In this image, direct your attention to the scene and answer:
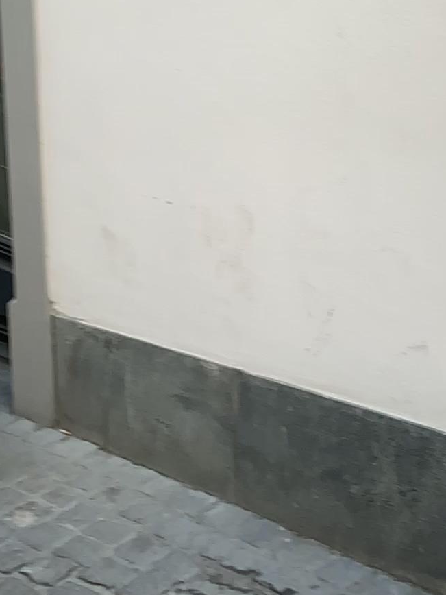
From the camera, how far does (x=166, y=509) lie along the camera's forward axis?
99.4 inches

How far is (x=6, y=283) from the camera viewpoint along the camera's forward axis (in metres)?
3.42

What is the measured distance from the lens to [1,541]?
245cm

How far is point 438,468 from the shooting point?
6.80 ft

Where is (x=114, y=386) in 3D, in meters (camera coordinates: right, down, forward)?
(-0.27, 0.22, 2.73)

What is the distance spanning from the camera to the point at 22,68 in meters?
2.64

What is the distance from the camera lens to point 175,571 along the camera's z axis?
2.30m

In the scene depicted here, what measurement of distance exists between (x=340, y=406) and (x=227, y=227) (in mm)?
440

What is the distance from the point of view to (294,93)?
6.87 ft

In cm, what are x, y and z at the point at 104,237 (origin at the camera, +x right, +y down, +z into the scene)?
(-28, -14, 261)

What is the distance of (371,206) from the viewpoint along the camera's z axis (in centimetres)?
204

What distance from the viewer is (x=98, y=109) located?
8.24 ft

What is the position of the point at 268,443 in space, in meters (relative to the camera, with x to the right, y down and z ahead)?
(0.10, 0.31, 2.39)
